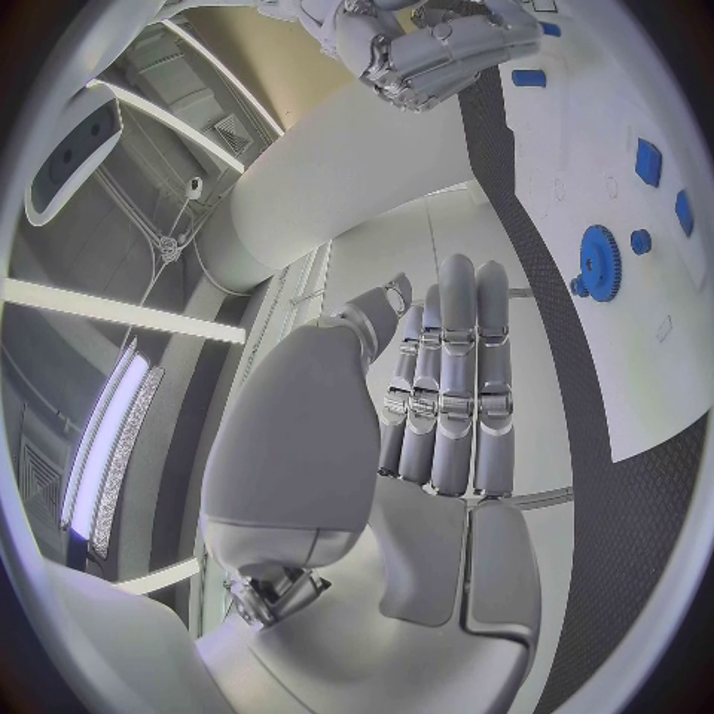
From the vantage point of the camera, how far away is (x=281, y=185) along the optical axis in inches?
36.96

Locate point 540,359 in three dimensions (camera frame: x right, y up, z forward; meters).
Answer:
(0.788, 0.000, 0.686)

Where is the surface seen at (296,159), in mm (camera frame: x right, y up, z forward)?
(-334, 834, 839)

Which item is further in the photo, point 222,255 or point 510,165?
point 222,255

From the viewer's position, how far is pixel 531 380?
2.306ft

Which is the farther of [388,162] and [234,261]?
[234,261]

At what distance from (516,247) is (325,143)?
0.932m

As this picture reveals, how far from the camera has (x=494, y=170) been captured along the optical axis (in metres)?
0.331

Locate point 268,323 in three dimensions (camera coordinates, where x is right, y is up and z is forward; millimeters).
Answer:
(-706, 218, 1454)

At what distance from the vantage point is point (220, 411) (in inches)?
44.69

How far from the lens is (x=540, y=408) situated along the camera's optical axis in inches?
25.19

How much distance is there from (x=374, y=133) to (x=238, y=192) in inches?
36.88

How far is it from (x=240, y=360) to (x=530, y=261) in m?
1.492

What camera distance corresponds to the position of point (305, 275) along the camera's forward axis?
5.763 feet

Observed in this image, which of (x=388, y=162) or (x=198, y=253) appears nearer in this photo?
(x=388, y=162)

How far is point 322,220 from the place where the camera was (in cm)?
108.9

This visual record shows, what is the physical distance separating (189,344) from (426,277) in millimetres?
1740

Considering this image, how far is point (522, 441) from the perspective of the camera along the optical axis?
651mm

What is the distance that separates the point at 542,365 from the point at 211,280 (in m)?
2.168

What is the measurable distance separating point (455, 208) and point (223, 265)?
5.796ft

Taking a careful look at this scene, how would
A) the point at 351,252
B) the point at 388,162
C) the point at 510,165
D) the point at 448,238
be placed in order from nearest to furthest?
the point at 510,165 → the point at 388,162 → the point at 448,238 → the point at 351,252

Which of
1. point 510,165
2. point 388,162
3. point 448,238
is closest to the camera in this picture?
point 510,165

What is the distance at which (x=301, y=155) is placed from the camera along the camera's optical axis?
0.821 meters
